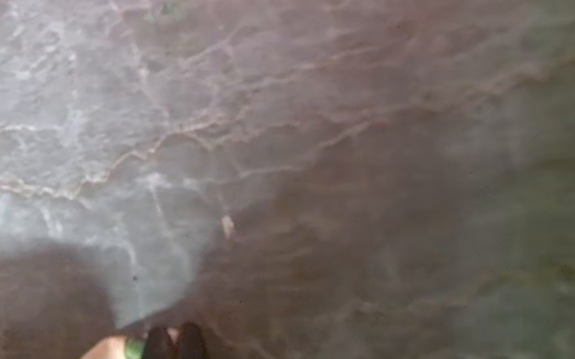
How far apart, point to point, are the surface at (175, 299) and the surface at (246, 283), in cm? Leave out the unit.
1.5

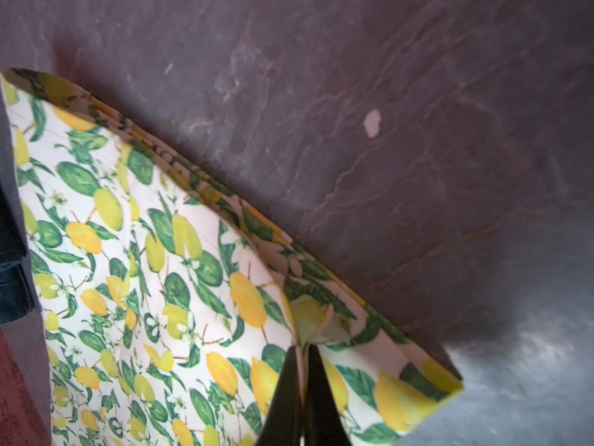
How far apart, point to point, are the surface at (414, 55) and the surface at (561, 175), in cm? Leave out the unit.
4.7

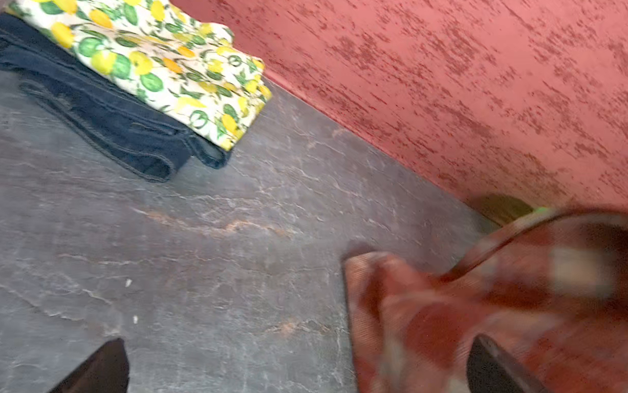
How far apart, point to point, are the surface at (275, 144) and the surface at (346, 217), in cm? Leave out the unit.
13.9

